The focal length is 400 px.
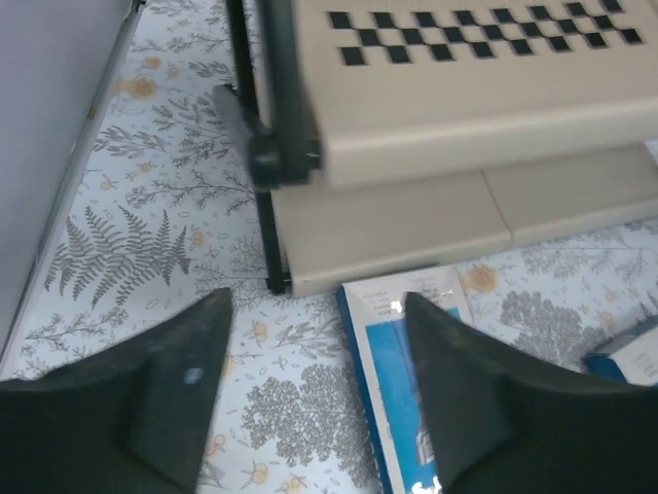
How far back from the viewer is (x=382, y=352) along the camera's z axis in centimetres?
34.3

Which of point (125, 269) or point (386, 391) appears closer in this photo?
point (386, 391)

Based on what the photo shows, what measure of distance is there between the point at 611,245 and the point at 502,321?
17.5cm

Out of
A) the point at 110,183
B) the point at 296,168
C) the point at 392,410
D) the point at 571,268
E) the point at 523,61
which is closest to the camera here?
the point at 296,168

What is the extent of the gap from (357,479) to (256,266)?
0.678 feet

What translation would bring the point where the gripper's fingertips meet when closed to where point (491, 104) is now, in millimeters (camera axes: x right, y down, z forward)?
(93, -96, 64)

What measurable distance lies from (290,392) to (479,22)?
0.309m

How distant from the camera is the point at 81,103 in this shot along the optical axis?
43.6cm

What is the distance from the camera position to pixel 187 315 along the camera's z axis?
11.3cm

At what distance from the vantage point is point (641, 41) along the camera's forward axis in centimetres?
24.3

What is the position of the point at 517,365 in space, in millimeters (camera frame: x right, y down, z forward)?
(39, 23, 79)

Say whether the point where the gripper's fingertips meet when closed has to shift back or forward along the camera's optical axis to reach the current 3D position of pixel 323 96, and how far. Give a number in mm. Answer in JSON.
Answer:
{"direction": "forward", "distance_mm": 53}

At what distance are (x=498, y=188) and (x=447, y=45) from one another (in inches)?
9.24

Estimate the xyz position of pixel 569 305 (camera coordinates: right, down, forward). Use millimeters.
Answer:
(261, 57, 420)

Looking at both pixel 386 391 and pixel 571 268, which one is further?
pixel 571 268

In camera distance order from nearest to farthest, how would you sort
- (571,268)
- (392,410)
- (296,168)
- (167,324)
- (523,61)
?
(167,324)
(296,168)
(523,61)
(392,410)
(571,268)

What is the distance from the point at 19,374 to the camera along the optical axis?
0.330 metres

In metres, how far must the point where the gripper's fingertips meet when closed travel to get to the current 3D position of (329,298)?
0.240

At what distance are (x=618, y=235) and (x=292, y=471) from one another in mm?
438

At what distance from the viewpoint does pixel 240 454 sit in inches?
13.05

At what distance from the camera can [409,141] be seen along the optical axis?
0.661 feet

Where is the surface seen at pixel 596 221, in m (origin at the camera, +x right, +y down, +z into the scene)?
(0.300, -0.031, 0.433)

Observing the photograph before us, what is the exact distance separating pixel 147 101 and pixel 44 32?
0.337ft

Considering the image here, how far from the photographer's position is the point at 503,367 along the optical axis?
0.256ft

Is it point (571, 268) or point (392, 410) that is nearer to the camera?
point (392, 410)

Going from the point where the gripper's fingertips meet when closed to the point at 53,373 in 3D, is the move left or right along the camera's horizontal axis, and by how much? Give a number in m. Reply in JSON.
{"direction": "left", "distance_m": 0.048}

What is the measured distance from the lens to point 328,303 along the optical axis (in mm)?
386
